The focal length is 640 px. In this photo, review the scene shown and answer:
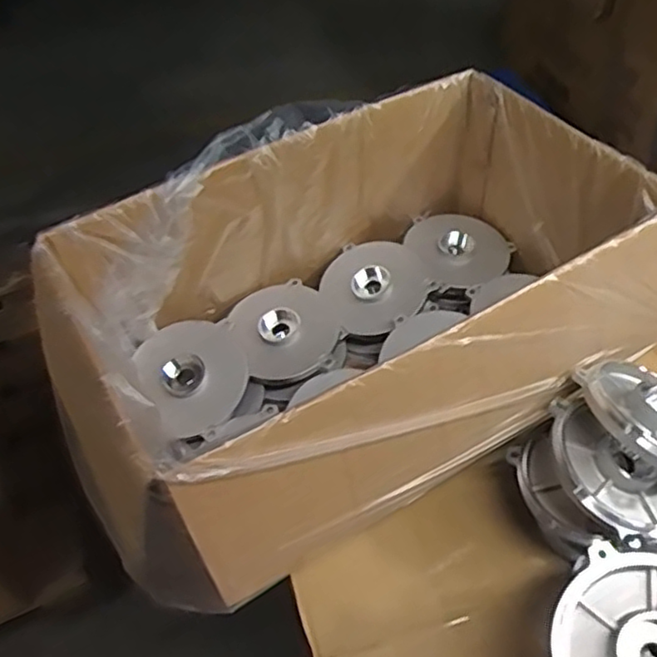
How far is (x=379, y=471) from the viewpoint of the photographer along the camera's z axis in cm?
43.8

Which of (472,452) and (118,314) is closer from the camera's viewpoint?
(472,452)

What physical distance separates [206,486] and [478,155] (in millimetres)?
477

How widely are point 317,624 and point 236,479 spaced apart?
192 mm

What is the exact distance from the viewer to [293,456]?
39.0 centimetres

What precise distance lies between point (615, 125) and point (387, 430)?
1556 mm

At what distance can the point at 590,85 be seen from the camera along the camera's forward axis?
1.732 metres

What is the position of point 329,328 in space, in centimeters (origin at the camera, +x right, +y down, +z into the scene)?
(0.1, -0.1, 62.6)

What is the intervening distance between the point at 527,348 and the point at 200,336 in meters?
0.302

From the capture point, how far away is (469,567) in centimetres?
53.4

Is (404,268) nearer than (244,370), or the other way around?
(244,370)

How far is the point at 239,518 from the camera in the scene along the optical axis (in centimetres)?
39.8

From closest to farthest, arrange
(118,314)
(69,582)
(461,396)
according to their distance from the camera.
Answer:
(461,396) → (118,314) → (69,582)

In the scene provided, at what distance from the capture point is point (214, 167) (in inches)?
21.38

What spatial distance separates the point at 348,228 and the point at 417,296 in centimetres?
11.0

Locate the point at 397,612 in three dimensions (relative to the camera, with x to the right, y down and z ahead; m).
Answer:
(0.055, 0.224, 0.511)

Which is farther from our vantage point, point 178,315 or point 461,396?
point 178,315

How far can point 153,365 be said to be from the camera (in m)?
0.586

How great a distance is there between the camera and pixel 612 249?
46.8 centimetres

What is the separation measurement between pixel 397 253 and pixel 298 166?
15.3cm

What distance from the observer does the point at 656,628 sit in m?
0.391

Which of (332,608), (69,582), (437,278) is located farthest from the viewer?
(69,582)

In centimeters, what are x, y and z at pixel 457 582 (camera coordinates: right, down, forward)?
(10.5, 20.6, 52.5)
